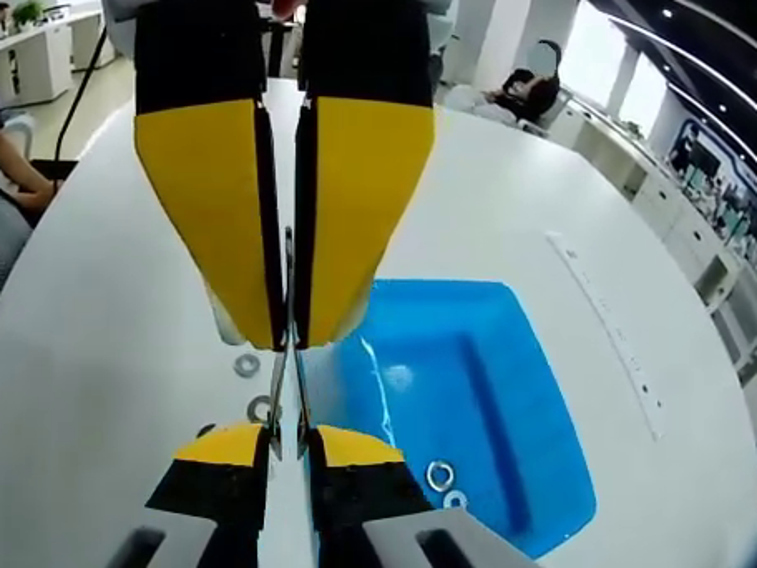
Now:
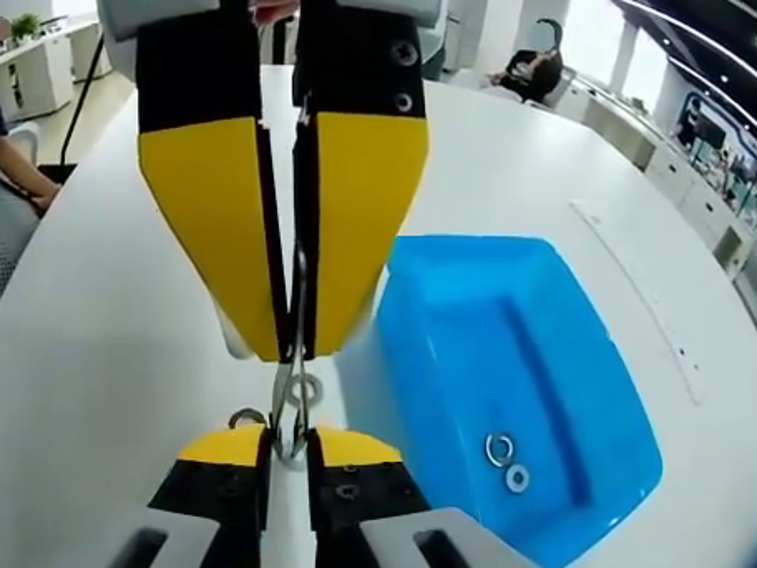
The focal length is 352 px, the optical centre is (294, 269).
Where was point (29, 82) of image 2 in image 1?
[28, 68]
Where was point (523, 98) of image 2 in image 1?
[517, 118]
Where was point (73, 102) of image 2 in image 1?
[72, 91]
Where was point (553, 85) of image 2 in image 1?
[549, 105]
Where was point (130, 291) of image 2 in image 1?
[116, 309]
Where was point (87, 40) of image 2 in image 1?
[89, 30]
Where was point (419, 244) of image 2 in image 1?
[383, 287]
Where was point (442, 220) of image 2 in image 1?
[412, 254]
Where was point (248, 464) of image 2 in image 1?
on the gripper
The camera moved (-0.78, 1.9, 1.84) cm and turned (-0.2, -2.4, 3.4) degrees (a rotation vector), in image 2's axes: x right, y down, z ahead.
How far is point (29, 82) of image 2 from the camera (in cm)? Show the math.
Same point in image 1: (28, 68)
Lens distortion: too large to triangulate
Estimated depth ≈ 212.7 cm
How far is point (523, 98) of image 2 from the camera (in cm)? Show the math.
Same point in image 1: (517, 118)
Lens distortion: too large to triangulate
Estimated depth ≈ 158.6 cm
